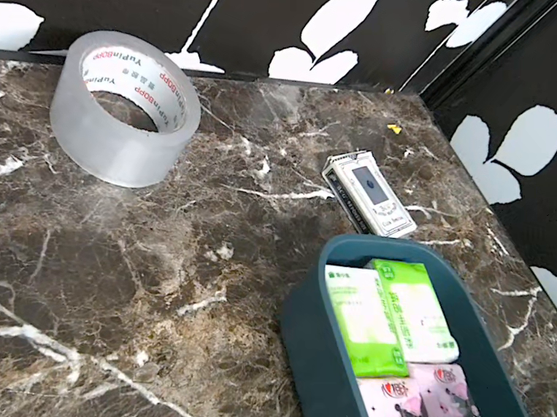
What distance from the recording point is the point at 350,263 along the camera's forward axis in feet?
1.231

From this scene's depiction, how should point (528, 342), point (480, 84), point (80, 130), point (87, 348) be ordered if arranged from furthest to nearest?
point (480, 84) > point (528, 342) > point (80, 130) > point (87, 348)

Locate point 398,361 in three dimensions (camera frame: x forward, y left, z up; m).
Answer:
(0.323, -0.076, -0.095)

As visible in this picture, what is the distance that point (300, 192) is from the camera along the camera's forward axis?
0.467 metres

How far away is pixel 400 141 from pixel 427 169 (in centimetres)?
4.8

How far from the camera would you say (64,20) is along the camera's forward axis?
1.282ft

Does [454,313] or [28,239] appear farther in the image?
[454,313]

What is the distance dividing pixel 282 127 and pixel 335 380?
27.6 cm

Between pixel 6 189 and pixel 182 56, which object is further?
pixel 182 56

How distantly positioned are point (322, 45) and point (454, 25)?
0.709 ft

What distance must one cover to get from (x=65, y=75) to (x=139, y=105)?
8.3 centimetres

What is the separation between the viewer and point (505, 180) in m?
0.769

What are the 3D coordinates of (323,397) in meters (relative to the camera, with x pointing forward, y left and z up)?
(0.304, -0.027, -0.112)

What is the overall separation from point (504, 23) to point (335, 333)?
0.598 meters

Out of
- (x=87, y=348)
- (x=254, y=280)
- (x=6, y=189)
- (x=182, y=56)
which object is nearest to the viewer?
(x=87, y=348)

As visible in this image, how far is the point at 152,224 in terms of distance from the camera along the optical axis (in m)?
0.343

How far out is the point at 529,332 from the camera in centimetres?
57.8

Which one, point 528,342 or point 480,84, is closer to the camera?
point 528,342

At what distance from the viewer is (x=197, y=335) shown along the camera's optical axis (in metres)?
0.317

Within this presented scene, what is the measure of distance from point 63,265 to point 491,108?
2.224 ft

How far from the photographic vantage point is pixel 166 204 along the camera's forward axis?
0.362 metres

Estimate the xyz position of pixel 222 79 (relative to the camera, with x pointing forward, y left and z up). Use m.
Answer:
(0.489, 0.058, 0.116)

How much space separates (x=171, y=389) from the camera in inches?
11.22
